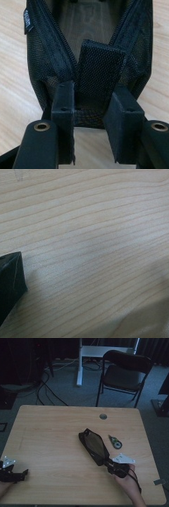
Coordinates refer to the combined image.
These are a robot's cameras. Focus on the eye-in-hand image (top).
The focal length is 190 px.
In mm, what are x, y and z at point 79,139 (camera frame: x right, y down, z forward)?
(-4, 41, 141)

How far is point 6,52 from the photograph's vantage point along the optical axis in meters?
0.199

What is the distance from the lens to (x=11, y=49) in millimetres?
202

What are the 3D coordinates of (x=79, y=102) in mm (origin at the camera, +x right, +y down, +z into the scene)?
(-3, 9, 92)

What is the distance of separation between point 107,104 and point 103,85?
1.1cm

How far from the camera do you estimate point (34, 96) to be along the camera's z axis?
0.164m

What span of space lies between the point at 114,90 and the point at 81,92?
16 mm

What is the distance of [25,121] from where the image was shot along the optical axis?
0.489 feet

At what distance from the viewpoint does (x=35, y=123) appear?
0.239 ft

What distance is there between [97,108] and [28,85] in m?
0.098

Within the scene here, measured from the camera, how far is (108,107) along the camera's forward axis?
0.094 metres

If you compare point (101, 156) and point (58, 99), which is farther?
point (101, 156)

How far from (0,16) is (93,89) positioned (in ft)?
0.693

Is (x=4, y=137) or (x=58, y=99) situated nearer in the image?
(x=58, y=99)

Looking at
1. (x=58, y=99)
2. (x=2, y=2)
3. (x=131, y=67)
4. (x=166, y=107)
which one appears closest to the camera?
(x=58, y=99)

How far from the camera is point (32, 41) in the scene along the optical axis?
97mm

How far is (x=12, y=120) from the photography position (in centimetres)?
14.9

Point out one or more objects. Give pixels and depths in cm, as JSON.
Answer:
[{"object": "pouch", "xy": [47, 58], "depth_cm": 9.4}]
